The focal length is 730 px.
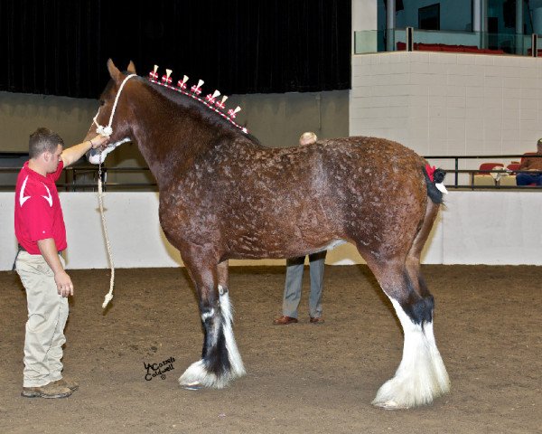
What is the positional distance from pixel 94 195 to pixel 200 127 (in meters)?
5.90

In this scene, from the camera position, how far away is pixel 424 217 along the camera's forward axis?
448 centimetres

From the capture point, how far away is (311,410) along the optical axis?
4215 millimetres

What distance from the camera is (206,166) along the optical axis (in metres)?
4.75

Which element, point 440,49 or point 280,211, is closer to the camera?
point 280,211

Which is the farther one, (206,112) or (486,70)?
(486,70)

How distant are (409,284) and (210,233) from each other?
130 centimetres

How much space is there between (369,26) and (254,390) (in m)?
13.2

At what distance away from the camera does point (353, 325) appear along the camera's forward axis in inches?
267

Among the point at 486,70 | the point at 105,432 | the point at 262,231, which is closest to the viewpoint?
the point at 105,432

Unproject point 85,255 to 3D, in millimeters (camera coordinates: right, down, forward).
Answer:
(-2710, 560, 10586)

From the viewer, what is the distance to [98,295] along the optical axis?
8.48 m

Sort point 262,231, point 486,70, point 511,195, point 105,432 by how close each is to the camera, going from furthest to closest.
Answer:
point 486,70, point 511,195, point 262,231, point 105,432

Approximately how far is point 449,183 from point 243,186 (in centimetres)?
1075

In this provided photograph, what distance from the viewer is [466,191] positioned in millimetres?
11062

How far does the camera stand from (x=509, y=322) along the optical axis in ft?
22.7

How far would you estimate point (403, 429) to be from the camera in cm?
388

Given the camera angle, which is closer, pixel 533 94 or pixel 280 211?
pixel 280 211

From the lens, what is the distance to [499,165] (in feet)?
46.2

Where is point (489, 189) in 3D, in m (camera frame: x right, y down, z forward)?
(3.44, -0.43, 11.44)

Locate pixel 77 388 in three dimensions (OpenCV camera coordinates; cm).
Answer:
(-125, 110, 466)

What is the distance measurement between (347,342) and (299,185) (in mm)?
2160

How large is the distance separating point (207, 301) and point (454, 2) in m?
14.8
